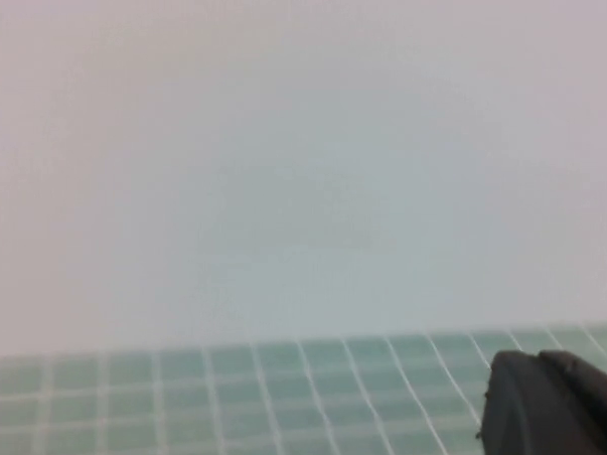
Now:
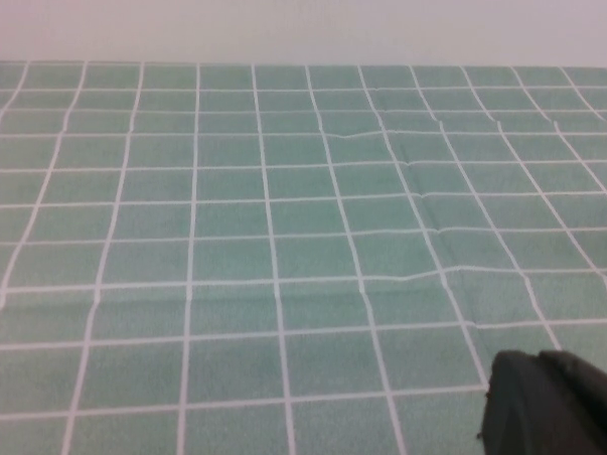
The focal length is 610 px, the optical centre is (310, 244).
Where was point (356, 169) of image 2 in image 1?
out of view
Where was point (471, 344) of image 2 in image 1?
out of view
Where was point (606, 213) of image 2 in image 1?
out of view
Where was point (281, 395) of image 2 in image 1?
out of view
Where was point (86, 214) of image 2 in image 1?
out of view
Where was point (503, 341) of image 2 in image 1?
out of view
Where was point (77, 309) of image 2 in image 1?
out of view
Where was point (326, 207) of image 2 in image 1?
out of view
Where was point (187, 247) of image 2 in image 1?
out of view
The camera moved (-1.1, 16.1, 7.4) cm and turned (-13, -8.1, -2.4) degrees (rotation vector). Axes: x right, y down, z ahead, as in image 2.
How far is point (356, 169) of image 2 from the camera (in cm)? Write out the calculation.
Same point in image 1: out of view, so can't triangulate
Depth ~ 47.2 cm
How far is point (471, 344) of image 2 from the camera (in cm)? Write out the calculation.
Same point in image 1: out of view, so can't triangulate
Depth ~ 33.0 cm
